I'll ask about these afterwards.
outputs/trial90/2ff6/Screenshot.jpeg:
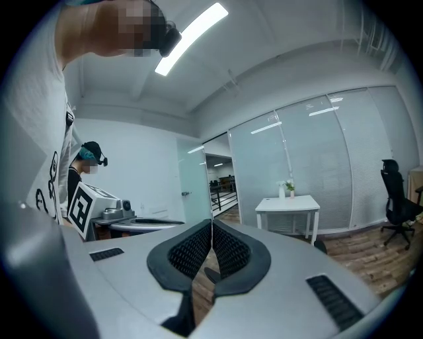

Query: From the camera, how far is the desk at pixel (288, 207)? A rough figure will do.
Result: Approx. 1.0 metres
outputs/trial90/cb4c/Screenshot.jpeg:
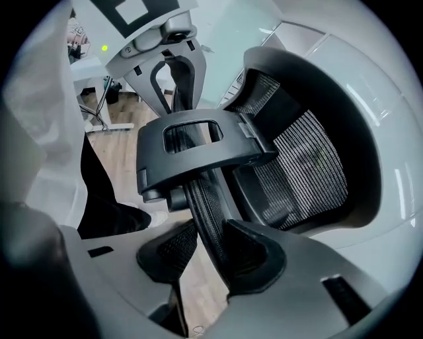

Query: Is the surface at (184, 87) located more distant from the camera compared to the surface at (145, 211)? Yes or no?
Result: No
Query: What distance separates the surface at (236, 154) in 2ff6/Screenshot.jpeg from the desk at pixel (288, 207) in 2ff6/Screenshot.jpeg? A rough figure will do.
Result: Approx. 1.4 metres
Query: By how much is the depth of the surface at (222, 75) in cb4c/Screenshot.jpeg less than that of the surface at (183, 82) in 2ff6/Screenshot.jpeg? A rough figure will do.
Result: 0.4 metres
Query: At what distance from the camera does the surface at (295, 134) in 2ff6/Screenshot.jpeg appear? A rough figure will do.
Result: Approx. 1.3 metres
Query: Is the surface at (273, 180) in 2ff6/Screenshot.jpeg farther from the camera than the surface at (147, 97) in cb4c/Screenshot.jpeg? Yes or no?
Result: Yes
